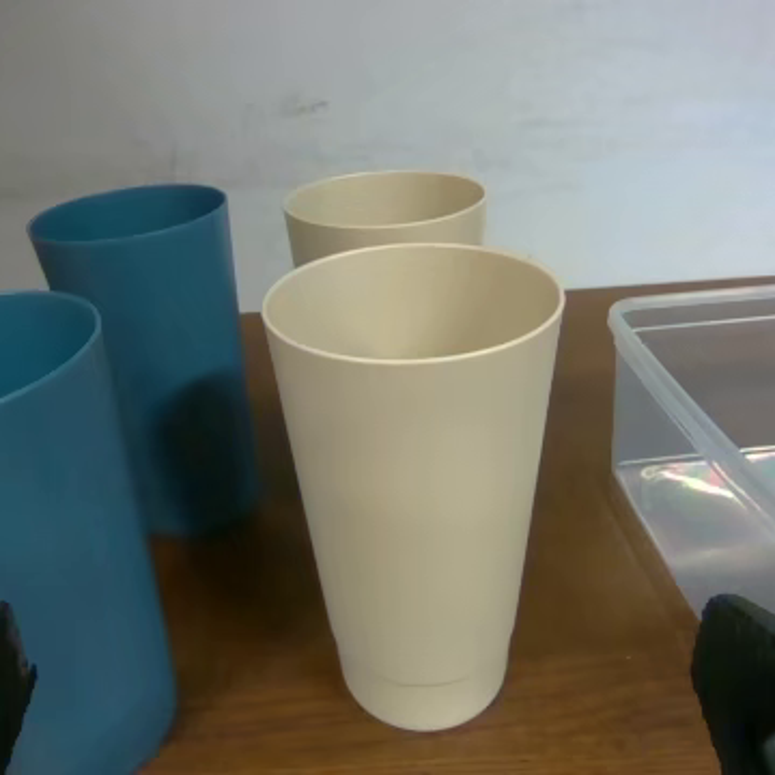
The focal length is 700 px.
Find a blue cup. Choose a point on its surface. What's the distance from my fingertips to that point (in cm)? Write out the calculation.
Where the fingertips would meet: pixel (361, 636), depth ≈ 9.5 cm
Blue cup: pixel (134, 244), depth ≈ 28.2 cm
Forward = object depth - fingertip depth = 28.2 - 9.5 = 18.7 cm
Right of the fingertips ≈ -9.3 cm
Down from the fingertips ≈ -9.2 cm
Straight-line distance = √(forward² + right² + down²) = √(18.7² + (-9.3)² + (-9.2)²) = 22.8 cm
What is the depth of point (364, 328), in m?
0.255
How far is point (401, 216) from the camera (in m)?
0.337
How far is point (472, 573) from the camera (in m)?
0.221
